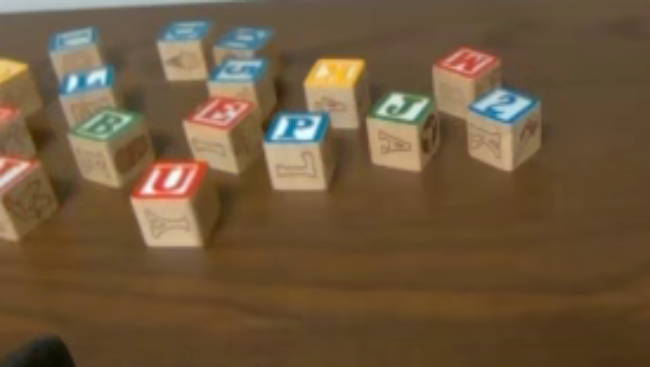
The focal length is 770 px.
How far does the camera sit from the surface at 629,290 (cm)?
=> 32.1
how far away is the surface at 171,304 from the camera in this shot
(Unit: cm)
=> 36.4
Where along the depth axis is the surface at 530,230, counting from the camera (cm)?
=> 36.2
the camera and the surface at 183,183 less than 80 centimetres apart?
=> yes
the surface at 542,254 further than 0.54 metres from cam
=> no
